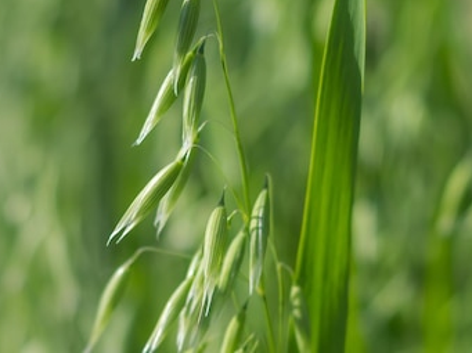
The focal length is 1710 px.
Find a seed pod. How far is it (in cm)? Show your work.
Pixel: (213, 251)
Edges: (205, 314), (222, 191)
Apparent size = √((222 − 205)² + (314 − 191)²) = 124 px
True size ≈ 2.3 cm
Distance = focal length × true size / apparent size = 1710 × 2.3 / 124 = 31.7 cm
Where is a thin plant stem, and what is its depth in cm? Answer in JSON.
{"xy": [229, 93], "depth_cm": 29.9}
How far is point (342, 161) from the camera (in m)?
0.328
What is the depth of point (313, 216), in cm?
33.0
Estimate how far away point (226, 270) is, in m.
0.329
